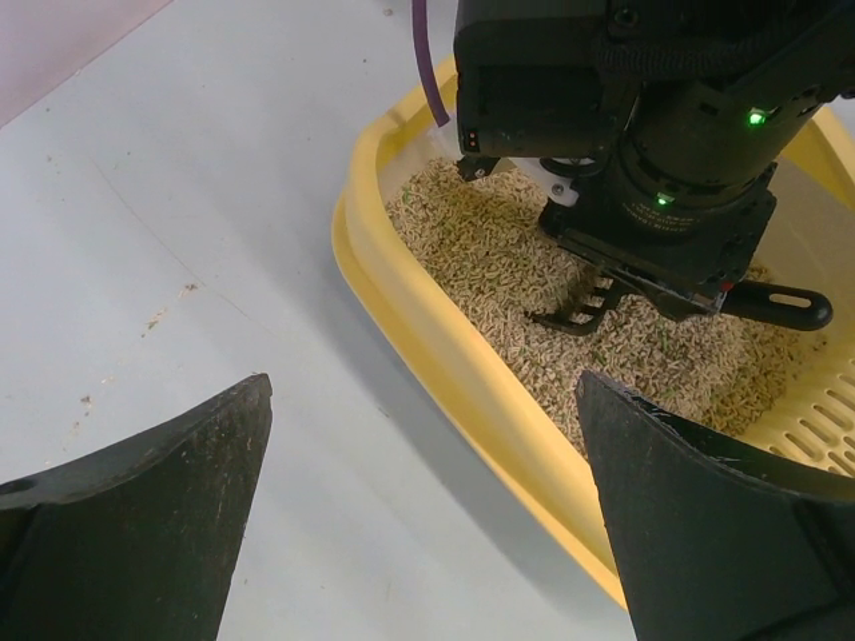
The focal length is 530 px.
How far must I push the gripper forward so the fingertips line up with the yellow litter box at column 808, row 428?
2.1 in.
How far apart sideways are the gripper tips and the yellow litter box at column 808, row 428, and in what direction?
Right 8.3 in.
